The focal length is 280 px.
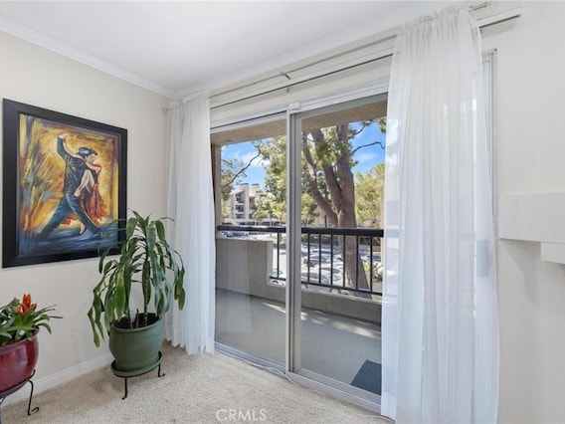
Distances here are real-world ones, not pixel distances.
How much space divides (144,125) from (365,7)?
209 cm

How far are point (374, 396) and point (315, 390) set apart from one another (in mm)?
408

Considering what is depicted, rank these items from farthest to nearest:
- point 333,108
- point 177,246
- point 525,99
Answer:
point 177,246 > point 333,108 > point 525,99

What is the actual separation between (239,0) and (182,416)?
2.52 metres

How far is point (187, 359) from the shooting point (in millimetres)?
2392

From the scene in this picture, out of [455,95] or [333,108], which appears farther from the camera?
[333,108]

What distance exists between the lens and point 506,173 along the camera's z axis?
142 cm

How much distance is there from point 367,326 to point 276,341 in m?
0.81

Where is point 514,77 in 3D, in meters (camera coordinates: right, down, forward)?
(1.19, -0.69, 1.40)

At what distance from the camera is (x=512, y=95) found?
1403 millimetres

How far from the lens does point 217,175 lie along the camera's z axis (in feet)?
8.76

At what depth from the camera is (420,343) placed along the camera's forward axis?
152 centimetres

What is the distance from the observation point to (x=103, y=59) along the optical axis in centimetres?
224

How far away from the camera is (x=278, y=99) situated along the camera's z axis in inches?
87.0

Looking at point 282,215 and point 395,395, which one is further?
point 282,215

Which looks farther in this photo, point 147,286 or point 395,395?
point 147,286

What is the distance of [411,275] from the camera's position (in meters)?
1.56

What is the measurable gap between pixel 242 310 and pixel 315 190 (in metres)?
1.37

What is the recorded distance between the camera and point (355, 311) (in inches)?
82.5

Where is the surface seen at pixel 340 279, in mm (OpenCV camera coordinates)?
(448, 516, 2118)

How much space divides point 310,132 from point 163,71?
55.3 inches

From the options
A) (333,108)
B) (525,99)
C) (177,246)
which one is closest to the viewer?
(525,99)

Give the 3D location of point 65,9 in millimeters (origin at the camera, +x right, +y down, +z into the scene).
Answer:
(-1314, -1224, 1686)
